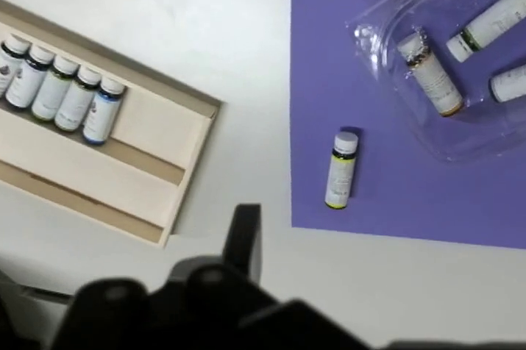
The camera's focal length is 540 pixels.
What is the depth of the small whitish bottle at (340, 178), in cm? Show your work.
True size: about 8.3 cm
Endpoints: (335, 209), (348, 130)
Apparent size = sqrt((348 - 335)^2 + (209 - 130)^2) = 80 px
Distance = focal length * true size / apparent size = 540 * 8.3 / 80 = 56.0 cm
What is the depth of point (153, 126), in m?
0.552
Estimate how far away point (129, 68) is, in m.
0.524
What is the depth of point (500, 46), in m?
0.467
